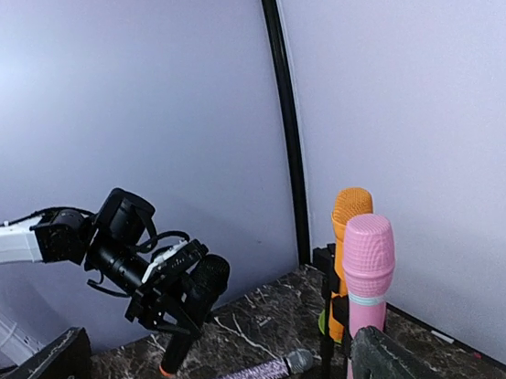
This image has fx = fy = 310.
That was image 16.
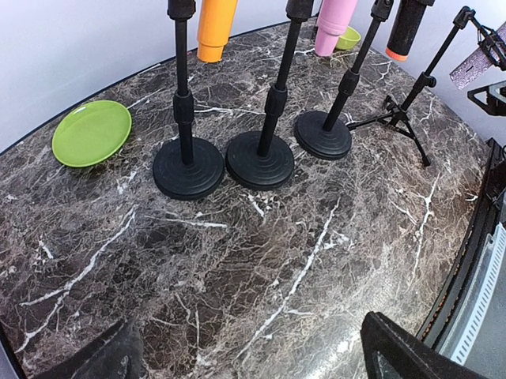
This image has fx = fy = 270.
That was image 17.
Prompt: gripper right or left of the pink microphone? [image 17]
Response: left

